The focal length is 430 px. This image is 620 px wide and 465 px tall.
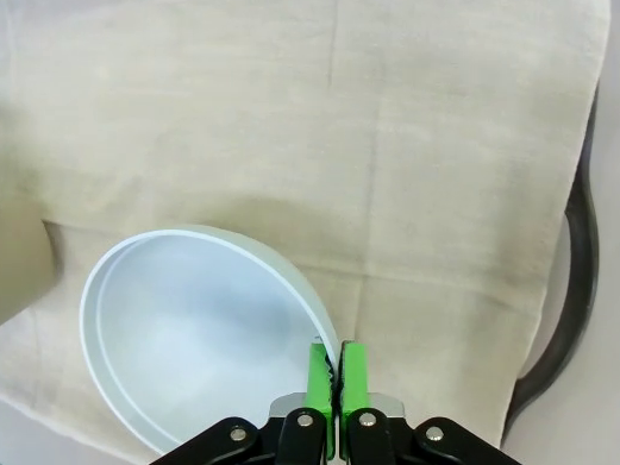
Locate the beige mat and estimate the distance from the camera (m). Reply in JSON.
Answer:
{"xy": [304, 96], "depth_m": 0.183}

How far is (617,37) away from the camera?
150mm

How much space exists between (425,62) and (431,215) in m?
0.067

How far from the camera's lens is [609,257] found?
6.91 inches

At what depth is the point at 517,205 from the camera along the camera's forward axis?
0.175 m

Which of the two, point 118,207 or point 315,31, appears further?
point 118,207

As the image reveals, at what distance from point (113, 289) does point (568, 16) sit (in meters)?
0.221

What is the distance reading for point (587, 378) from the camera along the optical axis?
0.629 feet

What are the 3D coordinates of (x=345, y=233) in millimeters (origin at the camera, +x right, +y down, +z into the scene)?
(16, 0, 191)

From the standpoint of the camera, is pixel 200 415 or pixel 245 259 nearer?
pixel 245 259

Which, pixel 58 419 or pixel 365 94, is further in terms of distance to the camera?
pixel 58 419

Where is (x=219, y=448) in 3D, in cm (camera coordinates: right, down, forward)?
(-2.2, 5.0, 9.1)

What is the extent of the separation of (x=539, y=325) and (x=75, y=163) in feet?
0.830

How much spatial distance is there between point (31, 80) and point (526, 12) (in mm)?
262

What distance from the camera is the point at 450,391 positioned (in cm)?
20.4

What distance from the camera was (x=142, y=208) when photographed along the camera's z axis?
0.211 m

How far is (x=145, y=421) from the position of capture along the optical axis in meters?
0.180

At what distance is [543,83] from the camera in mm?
157
